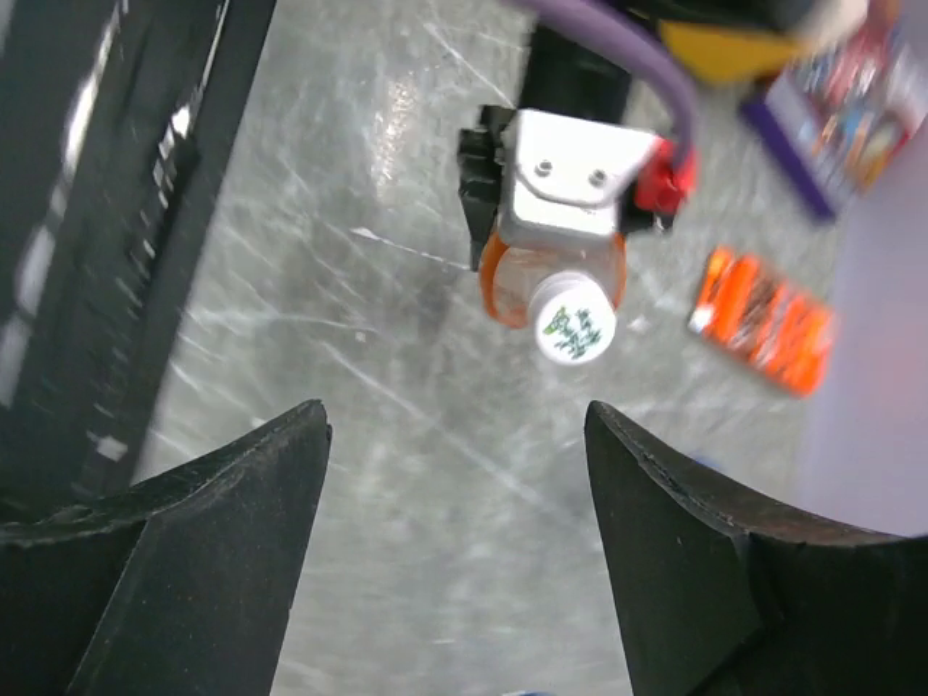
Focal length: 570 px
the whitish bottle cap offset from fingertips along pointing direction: 2.2 inches.
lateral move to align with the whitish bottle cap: Right 1.5 inches.
